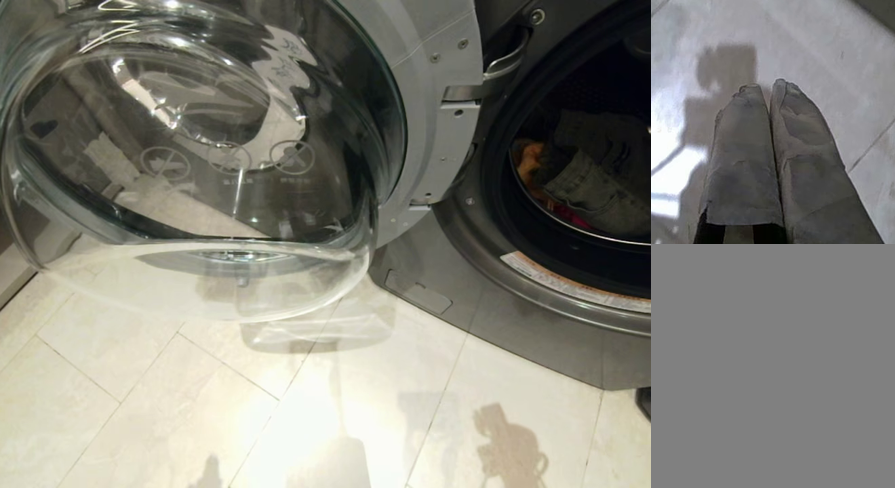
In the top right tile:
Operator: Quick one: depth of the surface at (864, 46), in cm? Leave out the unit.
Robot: 66.1
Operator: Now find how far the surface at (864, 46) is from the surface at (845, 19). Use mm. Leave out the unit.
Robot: 45
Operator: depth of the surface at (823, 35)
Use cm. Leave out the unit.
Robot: 65.3
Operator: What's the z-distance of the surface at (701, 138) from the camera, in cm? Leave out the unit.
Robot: 62.8
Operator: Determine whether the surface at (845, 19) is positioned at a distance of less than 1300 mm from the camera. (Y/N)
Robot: Y
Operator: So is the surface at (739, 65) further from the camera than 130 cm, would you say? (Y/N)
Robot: N
